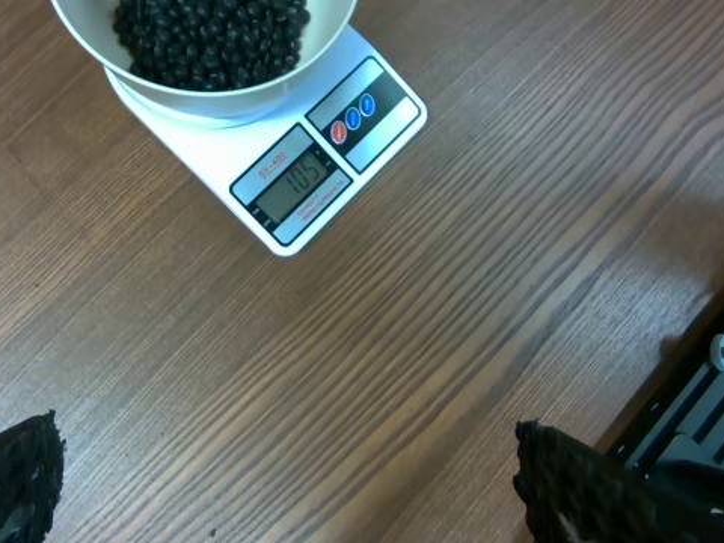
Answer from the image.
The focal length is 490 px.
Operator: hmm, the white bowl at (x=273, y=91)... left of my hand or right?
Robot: In this image, the white bowl sits on the gripper's left.
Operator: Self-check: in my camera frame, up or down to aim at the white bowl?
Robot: To face the white bowl head-on, the arm should shift in its camera frame up.
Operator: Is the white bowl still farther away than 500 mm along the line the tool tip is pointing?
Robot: nope
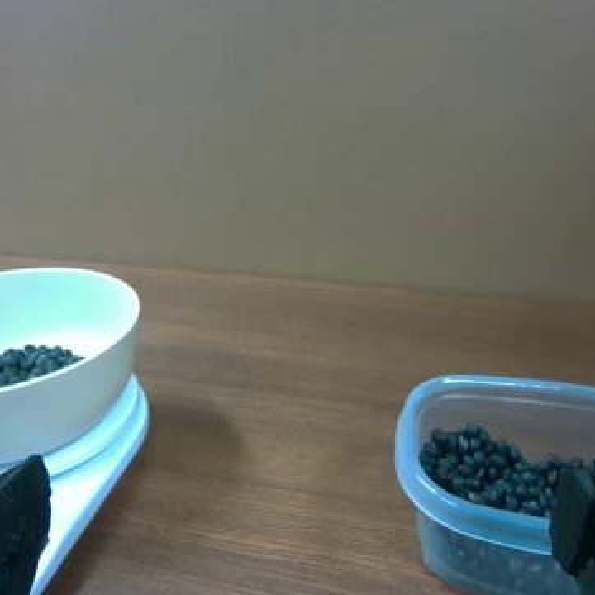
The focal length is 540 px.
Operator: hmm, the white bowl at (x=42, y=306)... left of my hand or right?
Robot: In this image, the white bowl sits on the gripper's left.
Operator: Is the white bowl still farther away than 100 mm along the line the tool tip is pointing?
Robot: yep
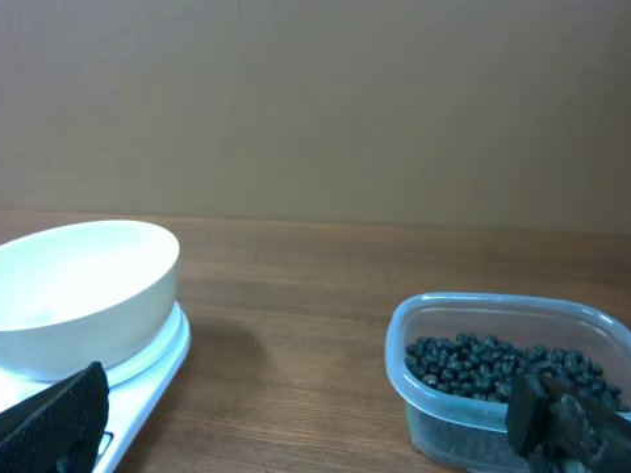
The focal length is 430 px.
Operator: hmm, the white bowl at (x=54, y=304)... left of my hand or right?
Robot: In this image, the white bowl sits on the gripper's left.
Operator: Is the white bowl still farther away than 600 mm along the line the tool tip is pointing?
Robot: nope
